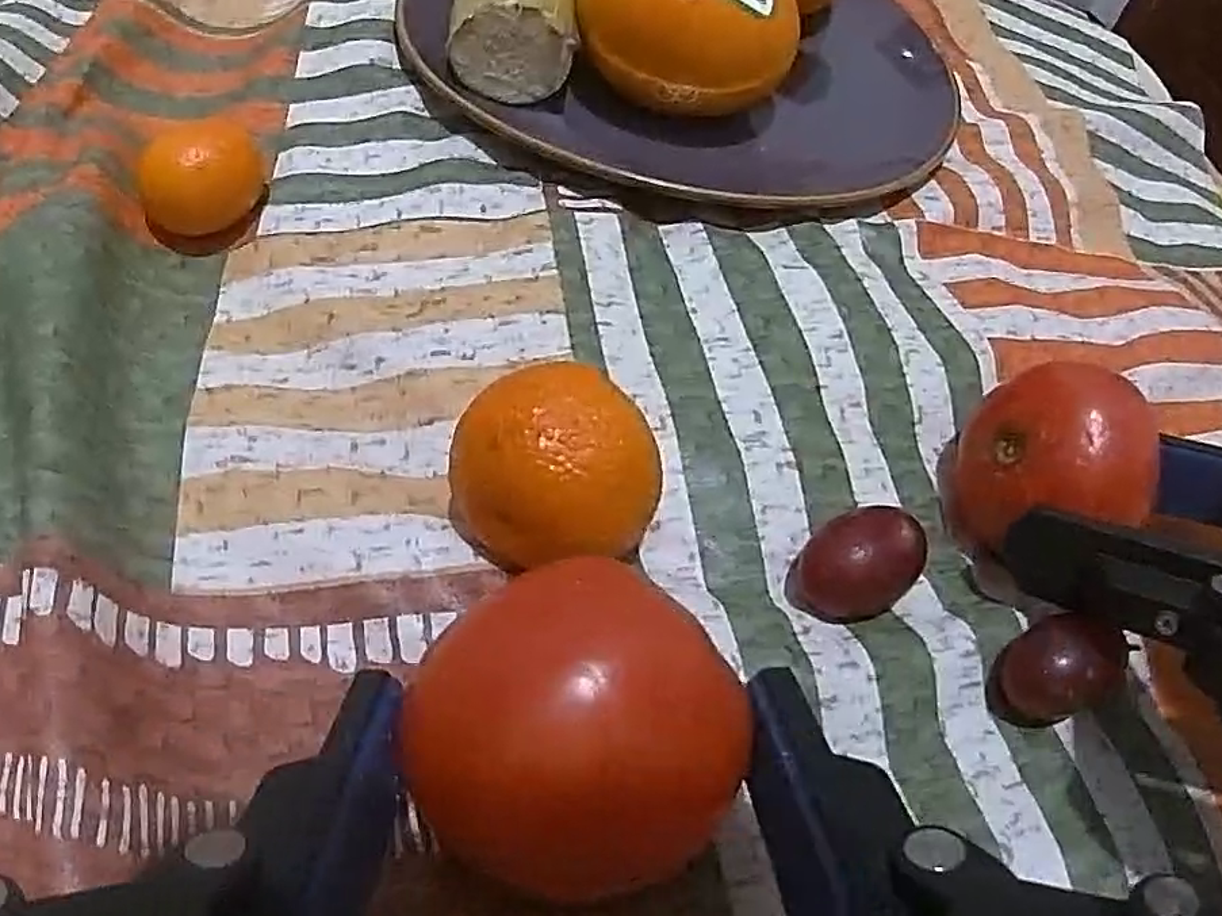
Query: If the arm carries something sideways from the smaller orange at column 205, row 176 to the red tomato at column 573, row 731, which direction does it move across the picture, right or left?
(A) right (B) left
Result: (A) right
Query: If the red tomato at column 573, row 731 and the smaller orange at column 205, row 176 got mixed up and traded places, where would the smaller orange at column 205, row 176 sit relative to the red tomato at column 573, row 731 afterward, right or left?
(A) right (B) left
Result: (A) right
